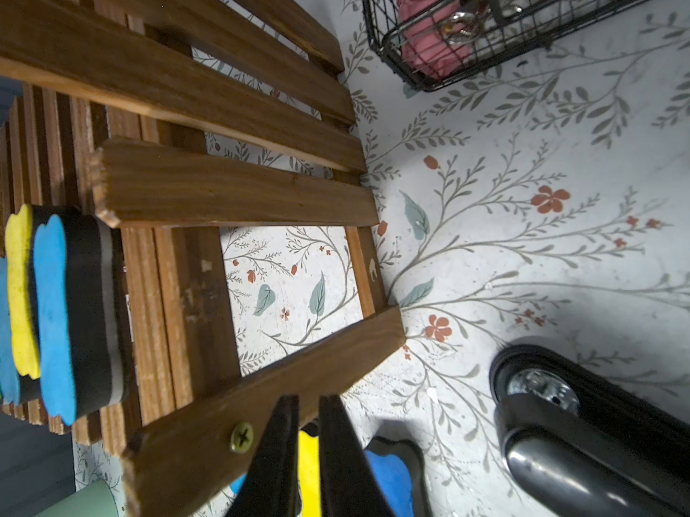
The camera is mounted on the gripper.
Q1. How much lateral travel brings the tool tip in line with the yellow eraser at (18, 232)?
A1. left: 13 cm

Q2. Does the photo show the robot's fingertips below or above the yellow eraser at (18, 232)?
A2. below

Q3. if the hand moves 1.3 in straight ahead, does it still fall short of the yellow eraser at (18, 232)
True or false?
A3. true

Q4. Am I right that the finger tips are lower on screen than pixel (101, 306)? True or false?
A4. true

